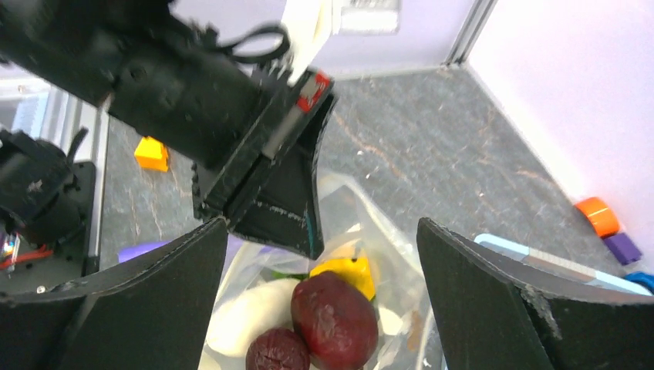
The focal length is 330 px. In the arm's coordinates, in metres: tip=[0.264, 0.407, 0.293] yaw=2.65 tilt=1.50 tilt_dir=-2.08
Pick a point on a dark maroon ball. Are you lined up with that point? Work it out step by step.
Dark maroon ball: pixel (278, 352)
Spot straight below the gripper: (295, 316)
Gap right in the picture ≈ -0.013 m
Gap up in the picture ≈ -0.029 m
Picture right, in the arm's axes = (cos(yaw), sin(yaw)) = (cos(2.65), sin(2.65)) = (-0.882, 0.472)
Picture up, in the arm's axes = (-sin(yaw), cos(yaw)) = (-0.472, -0.882)
Move = gap right · picture right + gap up · picture up = -0.013 · (-0.882, 0.472) + (-0.029) · (-0.472, -0.882) = (0.025, 0.019) m
Goal = tip + move = (0.264, 0.407) + (0.025, 0.019) = (0.289, 0.426) m
Length of the move = √(0.025² + 0.019²) = 0.031 m
Lined up (within 0.02 m)? 0.031 ≥ 0.02, so no
